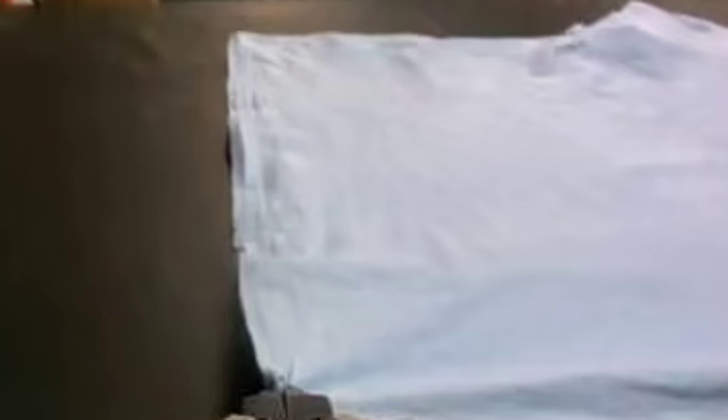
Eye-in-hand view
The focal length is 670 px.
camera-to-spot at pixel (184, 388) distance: 25.6 cm
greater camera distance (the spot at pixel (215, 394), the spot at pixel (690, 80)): The spot at pixel (690, 80)
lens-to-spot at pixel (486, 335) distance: 29.7 cm
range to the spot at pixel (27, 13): 57.8 cm
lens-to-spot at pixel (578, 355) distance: 29.3 cm
